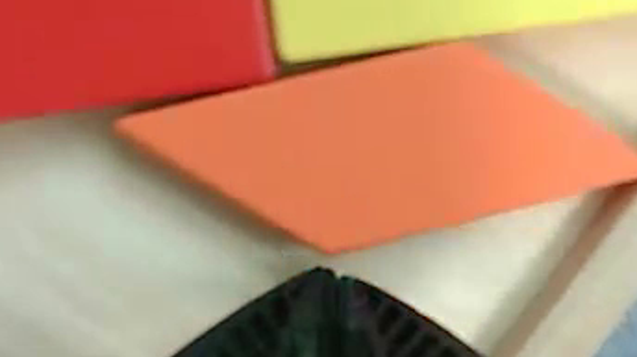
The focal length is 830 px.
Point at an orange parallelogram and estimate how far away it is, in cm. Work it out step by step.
Pixel: (389, 148)
Edge pixels: (363, 60), (405, 235)
Size in pixels = √((405 − 363)² + (235 − 60)²) = 180 px
Actual size ≈ 2.5 cm
Distance = focal length × actual size / size in pixels = 830 × 2.5 / 180 = 11.5 cm
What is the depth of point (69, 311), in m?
0.119
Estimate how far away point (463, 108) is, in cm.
11.5
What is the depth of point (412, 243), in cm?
12.4
